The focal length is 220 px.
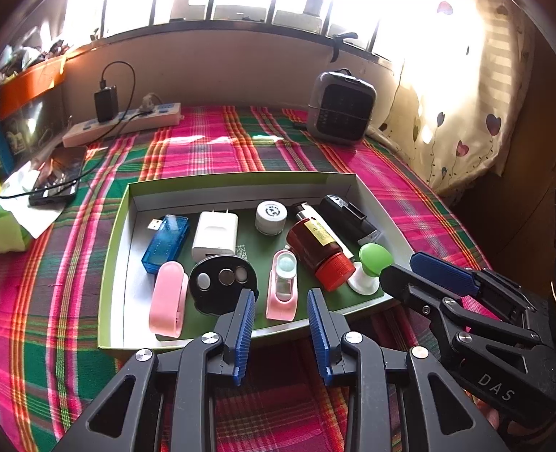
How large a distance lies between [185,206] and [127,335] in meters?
0.129

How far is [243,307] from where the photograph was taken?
0.099 meters

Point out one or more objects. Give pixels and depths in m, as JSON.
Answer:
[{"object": "shallow tray", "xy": [117, 224], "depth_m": 0.139}, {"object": "pink holder", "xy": [282, 286], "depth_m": 0.141}]

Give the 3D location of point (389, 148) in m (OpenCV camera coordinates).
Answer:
(0.268, -0.192, 0.469)

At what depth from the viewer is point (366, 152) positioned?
0.405 metres

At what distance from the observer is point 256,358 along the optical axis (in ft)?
0.412

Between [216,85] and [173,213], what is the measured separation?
40.2 cm

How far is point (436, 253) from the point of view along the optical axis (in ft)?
0.761

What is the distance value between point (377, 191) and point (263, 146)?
0.183m

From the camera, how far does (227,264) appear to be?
5.68 inches

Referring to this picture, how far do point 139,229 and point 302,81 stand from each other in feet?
1.654

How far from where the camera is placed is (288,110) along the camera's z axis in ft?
1.635

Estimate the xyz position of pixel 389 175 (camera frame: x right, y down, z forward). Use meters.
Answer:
(0.197, -0.092, 0.353)

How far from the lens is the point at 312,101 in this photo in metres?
0.351

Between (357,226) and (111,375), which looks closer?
(111,375)

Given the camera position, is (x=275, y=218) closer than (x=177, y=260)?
No

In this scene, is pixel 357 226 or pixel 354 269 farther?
pixel 357 226

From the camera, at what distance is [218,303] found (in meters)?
0.134
